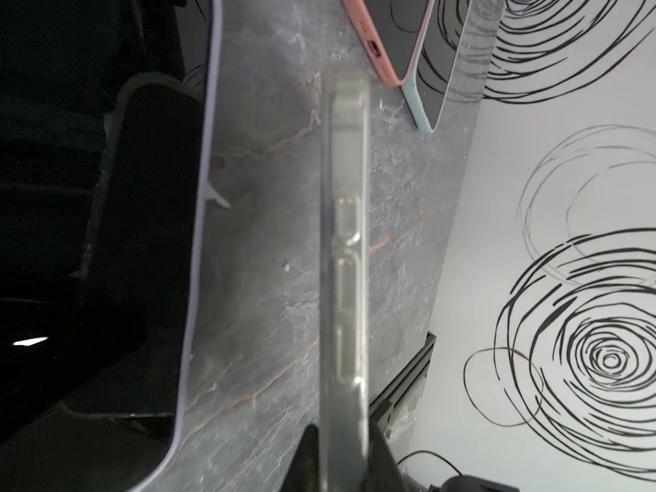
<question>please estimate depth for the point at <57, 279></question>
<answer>8 centimeters</answer>
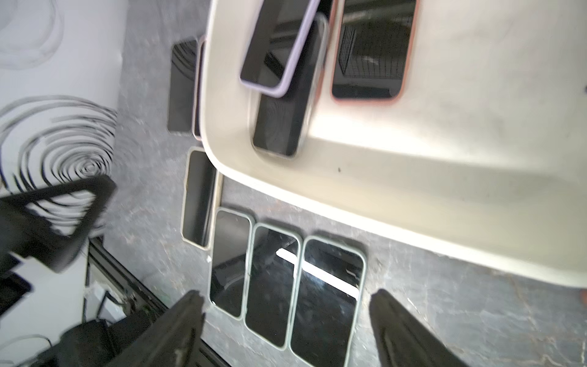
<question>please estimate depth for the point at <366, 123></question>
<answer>23 centimeters</answer>
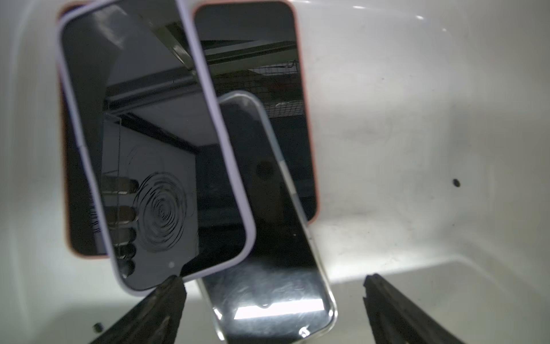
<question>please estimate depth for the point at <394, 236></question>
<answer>15 centimeters</answer>
